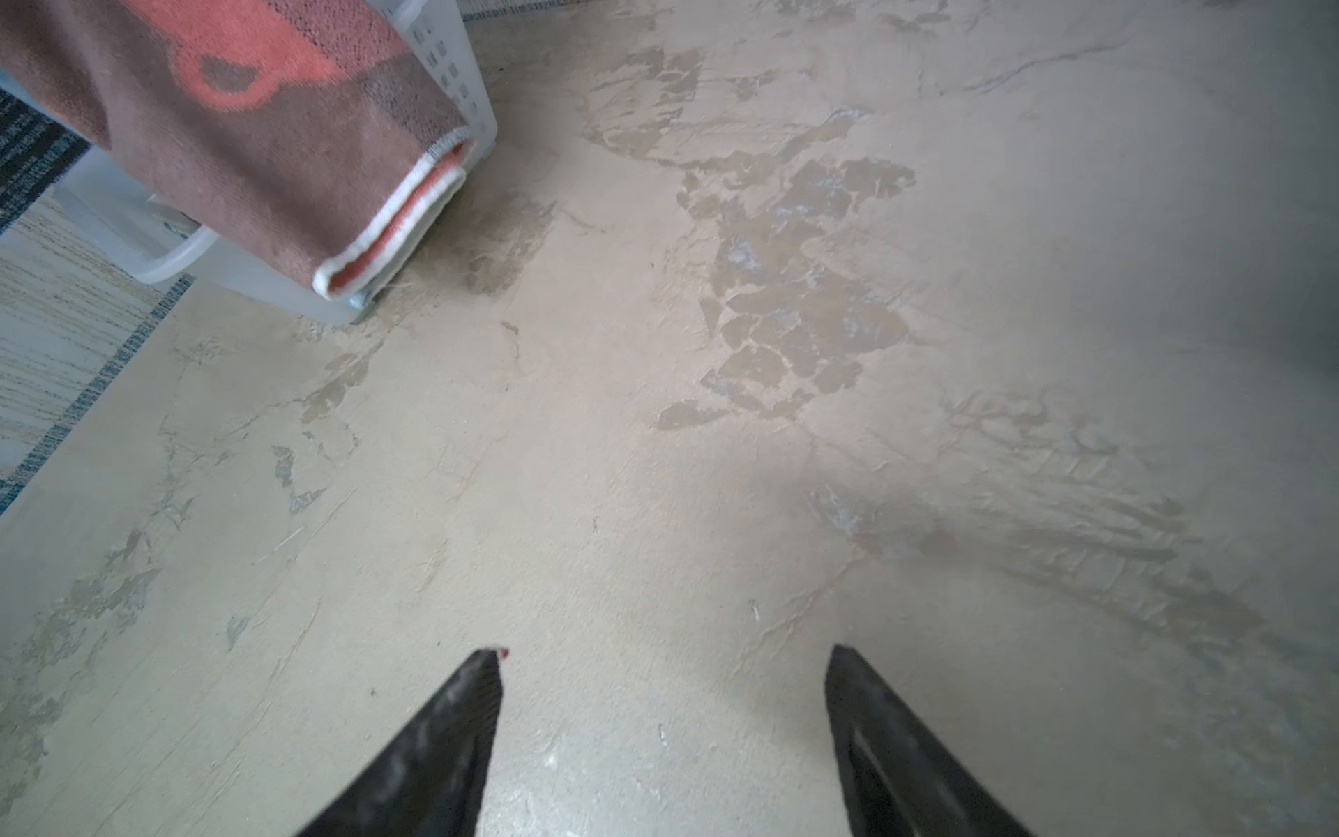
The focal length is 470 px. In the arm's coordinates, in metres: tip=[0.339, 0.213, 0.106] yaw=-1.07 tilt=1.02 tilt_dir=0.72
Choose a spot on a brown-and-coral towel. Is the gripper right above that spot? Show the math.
Brown-and-coral towel: at (272, 111)
Going straight down, the gripper lands at: (742, 688)
Offset right in the image ~ -0.197 m
Offset up in the image ~ 0.242 m
Image right, in the arm's axes = (cos(yaw), sin(yaw)) = (cos(-1.07), sin(-1.07)) = (0.480, -0.877)
Image up, in the arm's axes = (-sin(yaw), cos(yaw)) = (0.877, 0.480)
Move = offset right * image right + offset up * image up = -0.197 * (0.480, -0.877) + 0.242 * (0.877, 0.480) = (0.118, 0.289) m
New position = tip + move = (0.339, 0.213) + (0.118, 0.289) = (0.457, 0.502) m
Length of the move = sqrt(0.118**2 + 0.289**2) = 0.312 m
Lined up (within 0.02 m)? 0.312 >= 0.02, so no
